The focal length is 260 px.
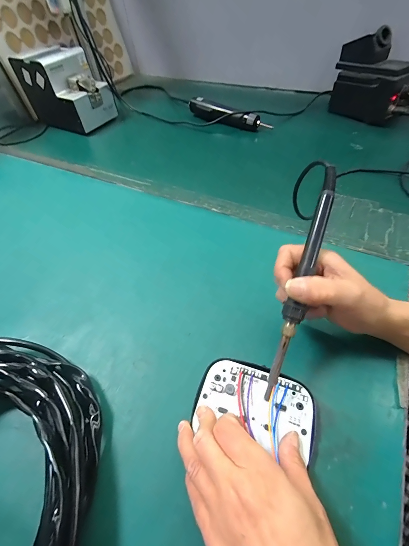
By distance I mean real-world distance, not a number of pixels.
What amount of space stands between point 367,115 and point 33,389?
807 millimetres

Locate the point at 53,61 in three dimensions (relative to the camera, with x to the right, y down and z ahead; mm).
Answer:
(-345, -484, 585)

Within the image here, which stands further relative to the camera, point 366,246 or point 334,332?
point 366,246

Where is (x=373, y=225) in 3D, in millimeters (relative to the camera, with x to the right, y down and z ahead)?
(264, -74, 398)

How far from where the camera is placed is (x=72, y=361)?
0.29 metres

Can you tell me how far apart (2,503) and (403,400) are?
371mm

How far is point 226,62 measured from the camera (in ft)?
2.72

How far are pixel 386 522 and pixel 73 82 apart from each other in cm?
88.7

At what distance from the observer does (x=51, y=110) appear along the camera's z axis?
25.81 inches

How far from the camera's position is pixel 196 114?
0.68 m

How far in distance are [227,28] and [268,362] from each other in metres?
0.90

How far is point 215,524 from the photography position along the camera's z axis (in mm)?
167

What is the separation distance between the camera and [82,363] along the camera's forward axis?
11.22 inches

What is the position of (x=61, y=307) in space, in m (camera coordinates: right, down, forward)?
(-0.186, 0.044, 0.332)

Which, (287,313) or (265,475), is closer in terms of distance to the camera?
(265,475)

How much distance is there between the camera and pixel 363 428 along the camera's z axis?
0.23 m

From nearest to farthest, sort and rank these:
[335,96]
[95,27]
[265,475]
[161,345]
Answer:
[265,475]
[161,345]
[335,96]
[95,27]

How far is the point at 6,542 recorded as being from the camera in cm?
20.2

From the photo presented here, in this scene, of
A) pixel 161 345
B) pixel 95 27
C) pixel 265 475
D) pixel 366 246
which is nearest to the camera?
pixel 265 475

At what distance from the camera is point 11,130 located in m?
0.70

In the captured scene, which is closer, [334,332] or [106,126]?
[334,332]

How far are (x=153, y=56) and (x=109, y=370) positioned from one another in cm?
108.3

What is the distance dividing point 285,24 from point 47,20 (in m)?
0.63
